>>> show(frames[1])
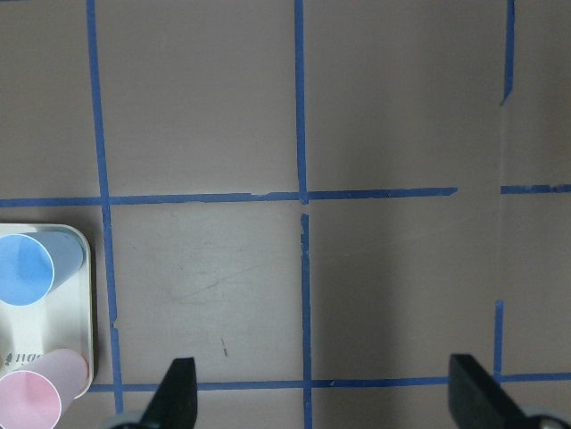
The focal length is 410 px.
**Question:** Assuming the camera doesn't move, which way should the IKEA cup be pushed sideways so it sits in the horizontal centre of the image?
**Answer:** Right.

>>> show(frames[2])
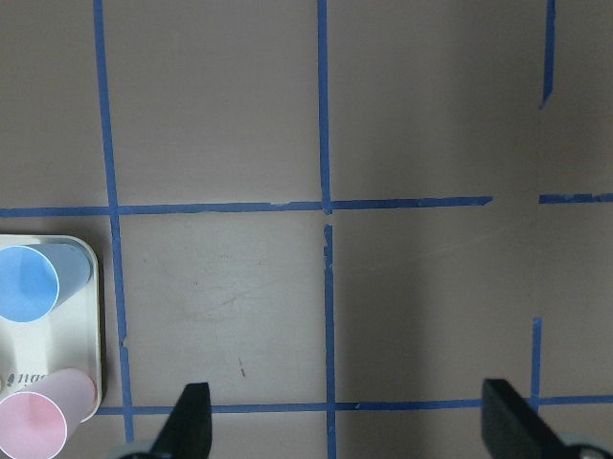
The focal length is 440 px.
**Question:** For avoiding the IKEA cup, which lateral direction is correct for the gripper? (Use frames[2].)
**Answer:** Right.

